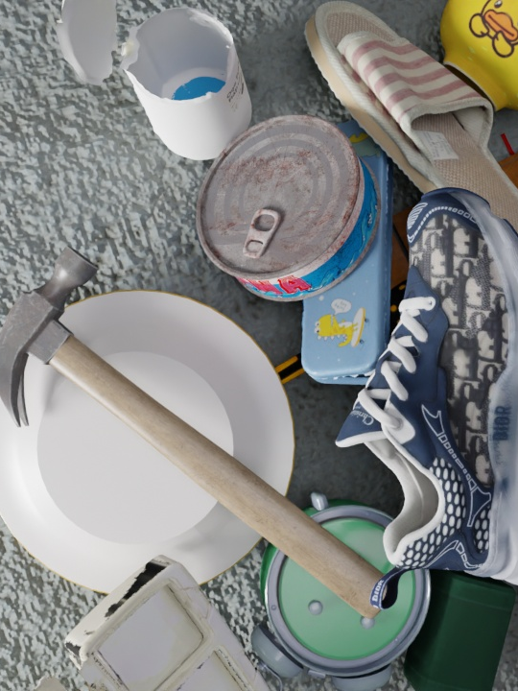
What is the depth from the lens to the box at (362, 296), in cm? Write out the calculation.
Opposite edges: (354, 121), (341, 385)
Physical size parallel to the image plane ≈ 19.5 cm
Size in the image = √((354 - 341)² + (385 - 121)²) = 264 px
Focal length ≈ 880 px
Distance from the camera = focal length × physical size / size in the image = 880 × 19.5 / 264 = 65.0 cm
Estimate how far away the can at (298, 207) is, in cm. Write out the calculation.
Opposite edges: (286, 115), (286, 301)
Physical size parallel to the image plane ≈ 13.5 cm
Size in the image = 301 - 115 = 186 px
Distance from the camera = focal length × physical size / size in the image = 880 × 13.5 / 186 = 63.9 cm
